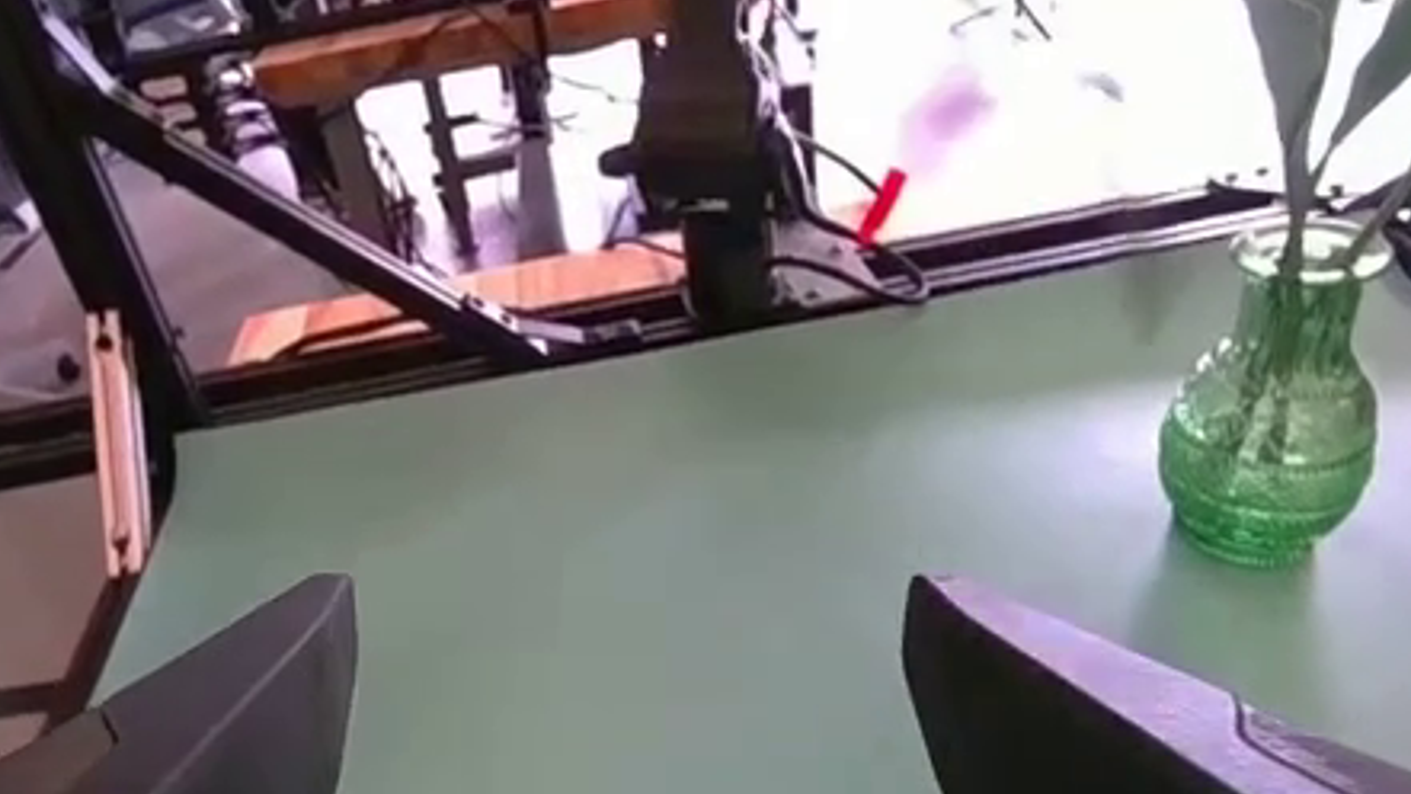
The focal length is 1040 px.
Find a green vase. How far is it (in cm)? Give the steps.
Location: (1271, 430)
Edges: (1261, 566), (1280, 230)
Apparent span = √((1280 - 1261)² + (566 - 230)²) = 337 px
True span ≈ 13.6 cm
Distance from the camera = focal length · true span / apparent span = 1040 · 13.6 / 337 = 42.0 cm
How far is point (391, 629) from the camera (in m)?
0.491
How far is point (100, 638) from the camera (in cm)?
52.8
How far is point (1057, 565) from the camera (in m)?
0.451
